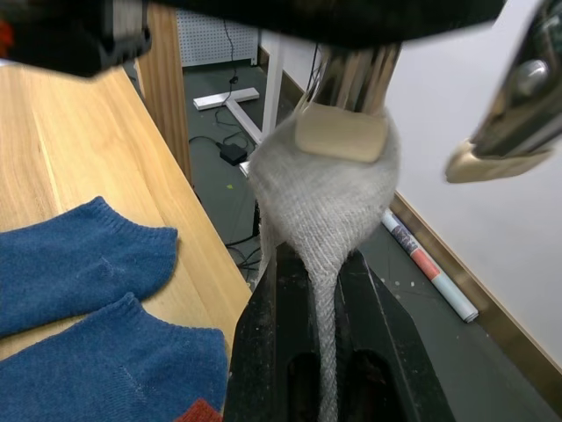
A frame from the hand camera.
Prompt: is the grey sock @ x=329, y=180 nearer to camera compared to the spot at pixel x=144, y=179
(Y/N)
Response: Y.

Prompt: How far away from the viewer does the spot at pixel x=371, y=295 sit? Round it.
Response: 7 centimetres.

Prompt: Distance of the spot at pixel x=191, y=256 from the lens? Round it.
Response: 26 centimetres.

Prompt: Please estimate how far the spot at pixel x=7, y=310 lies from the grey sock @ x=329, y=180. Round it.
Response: 22 centimetres.

